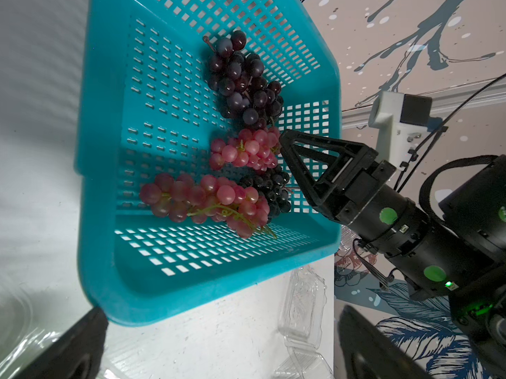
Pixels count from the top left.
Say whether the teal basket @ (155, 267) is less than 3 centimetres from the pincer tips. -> No.
